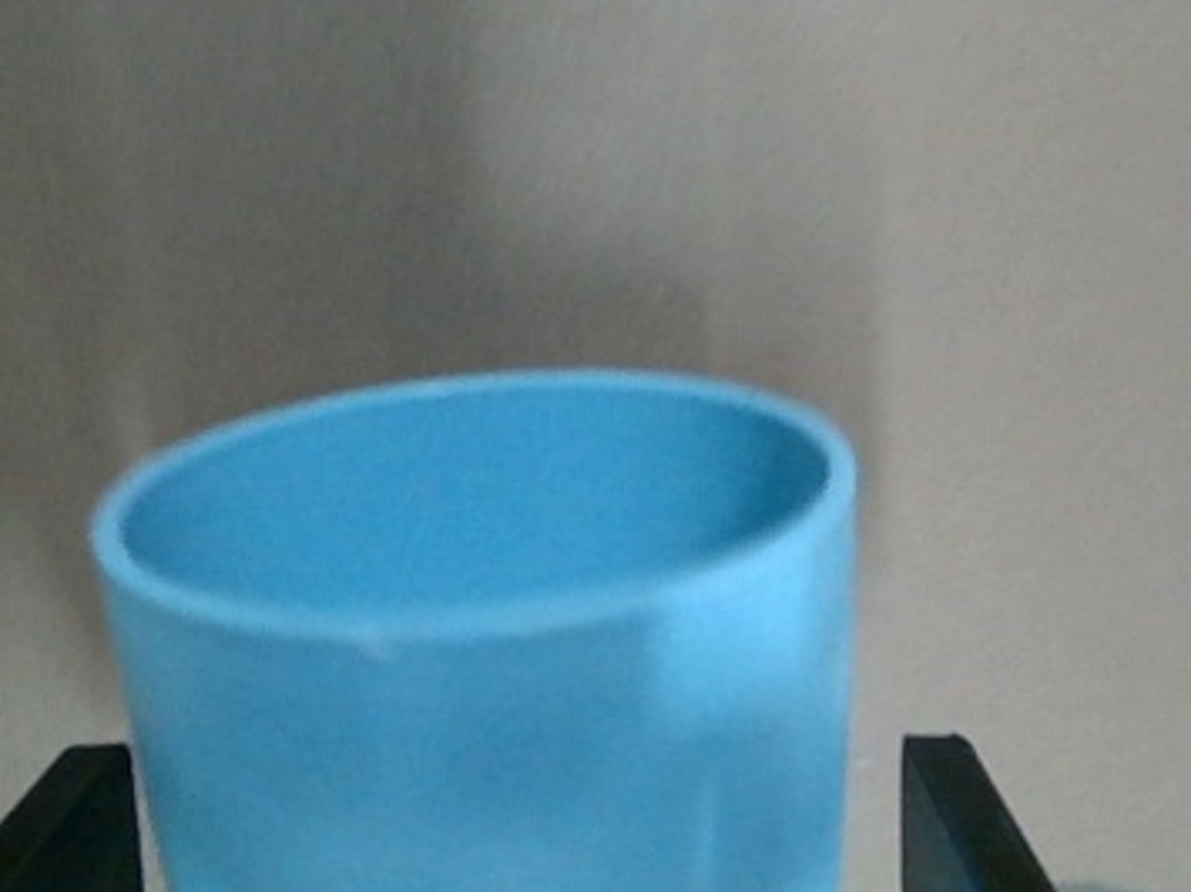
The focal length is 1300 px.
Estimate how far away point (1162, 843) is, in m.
0.193
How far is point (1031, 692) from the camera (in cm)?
19.3
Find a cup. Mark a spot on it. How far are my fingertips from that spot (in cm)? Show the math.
Where the fingertips would meet: pixel (523, 766), depth ≈ 16.4 cm
Cup: pixel (484, 655), depth ≈ 11.5 cm
Forward = object depth - fingertip depth = 11.5 - 16.4 = -4.9 cm
Right of the fingertips ≈ 0.0 cm
Down from the fingertips ≈ -2.8 cm
Distance = sqrt(forward^2 + right^2 + down^2) = sqrt((-4.9)^2 + 0.0^2 + (-2.8)^2) = 5.6 cm
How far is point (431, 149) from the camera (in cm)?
17.3
